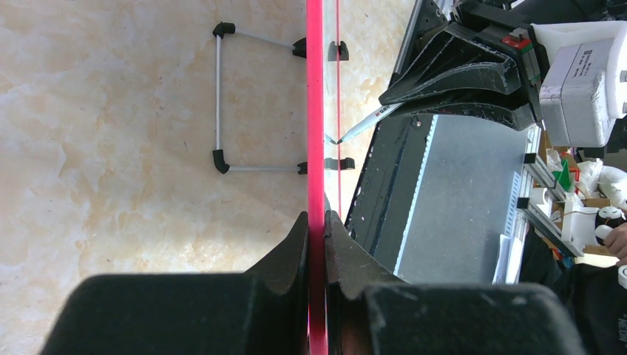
Tell me how far into the scene point x=513, y=187 sits, measured from the camera. Give it in meters. Roughly is fine.
~0.78 m
what is distance between point x=366, y=244 and point x=202, y=106
Give it in meters. Roughly is fine.
~0.29 m
What's the z-distance of point x=202, y=106 from the camera in meters? Roughly is fine.
~0.32 m
how far between point x=513, y=187 and point x=191, y=226
Give it in meters. Roughly is fine.
~0.76 m
distance point x=357, y=216 and point x=433, y=266
Give it in meters. Roughly is fine.
~0.21 m
Which is closer: point x=191, y=226, point x=357, y=216?
point x=191, y=226
